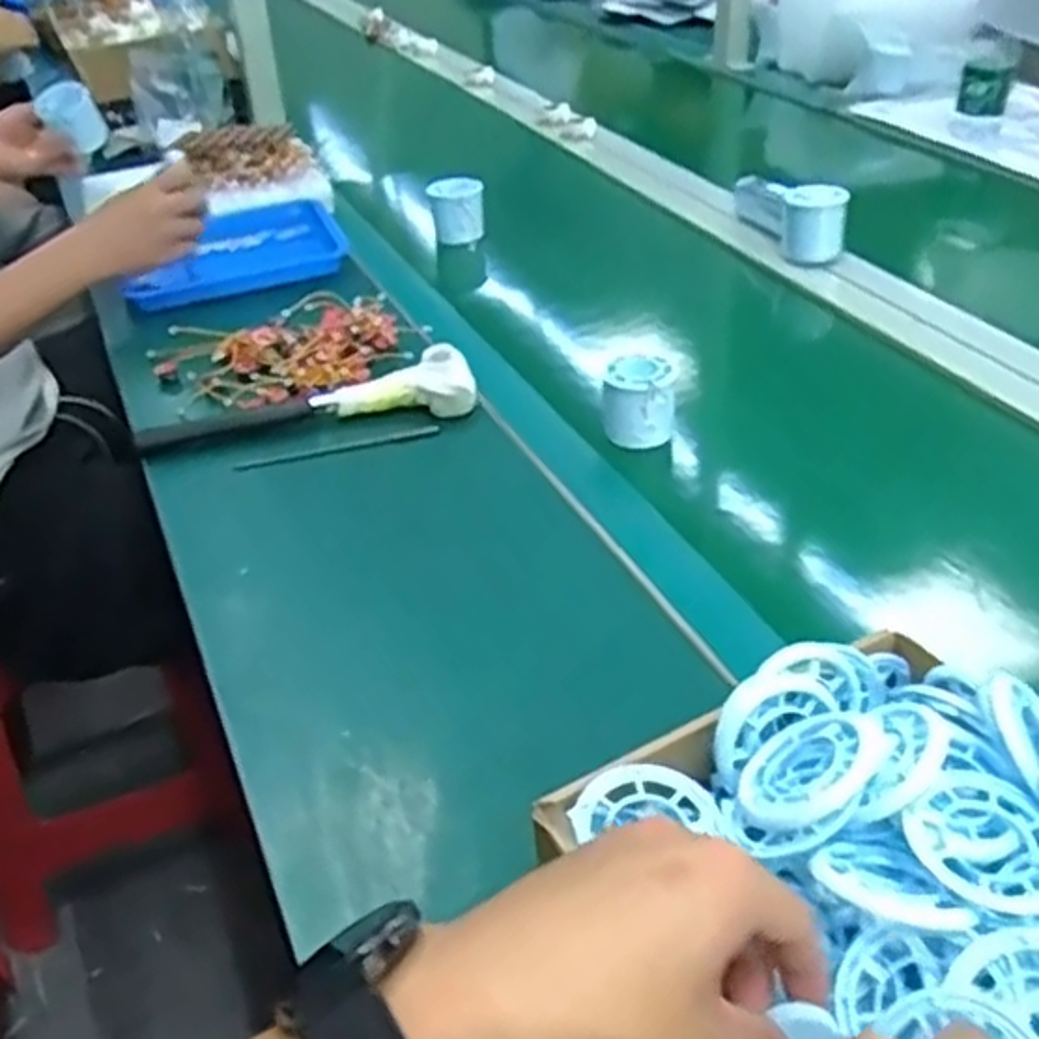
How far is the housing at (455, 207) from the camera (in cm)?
112.4
